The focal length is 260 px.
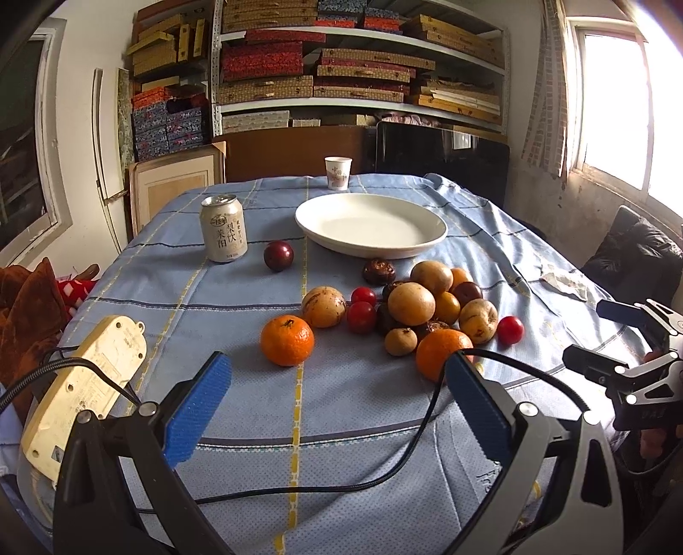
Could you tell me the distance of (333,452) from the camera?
0.14m

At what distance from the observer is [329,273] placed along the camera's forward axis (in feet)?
1.14

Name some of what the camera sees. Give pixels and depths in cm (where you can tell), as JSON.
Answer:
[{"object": "black cable", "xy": [384, 479]}, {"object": "empty white plate", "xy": [372, 247], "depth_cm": 32.9}, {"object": "dark plum", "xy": [278, 255], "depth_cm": 33.3}, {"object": "paper cup", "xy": [337, 171], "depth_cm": 65.0}, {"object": "lone tangerine", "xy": [287, 340], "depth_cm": 20.5}, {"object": "power strip", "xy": [85, 384]}]

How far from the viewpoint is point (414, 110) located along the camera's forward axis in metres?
1.31

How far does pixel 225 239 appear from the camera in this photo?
1.119 ft

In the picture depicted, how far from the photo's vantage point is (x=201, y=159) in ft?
3.98

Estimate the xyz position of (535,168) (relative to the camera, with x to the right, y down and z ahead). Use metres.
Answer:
(1.294, -0.740, 1.242)

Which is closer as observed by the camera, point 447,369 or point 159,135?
point 447,369

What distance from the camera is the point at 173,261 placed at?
36.2cm

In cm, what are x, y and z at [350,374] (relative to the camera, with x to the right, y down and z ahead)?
(1.1, 7.8, 21.2)

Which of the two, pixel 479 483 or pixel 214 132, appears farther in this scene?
pixel 214 132

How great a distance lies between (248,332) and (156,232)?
365 millimetres

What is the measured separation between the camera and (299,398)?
18.7 cm

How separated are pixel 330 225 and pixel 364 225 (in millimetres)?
63

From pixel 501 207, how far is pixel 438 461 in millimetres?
1894

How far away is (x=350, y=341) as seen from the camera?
0.25 meters

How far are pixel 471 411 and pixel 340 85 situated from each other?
162.8 cm

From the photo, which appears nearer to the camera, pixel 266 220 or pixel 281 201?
pixel 266 220
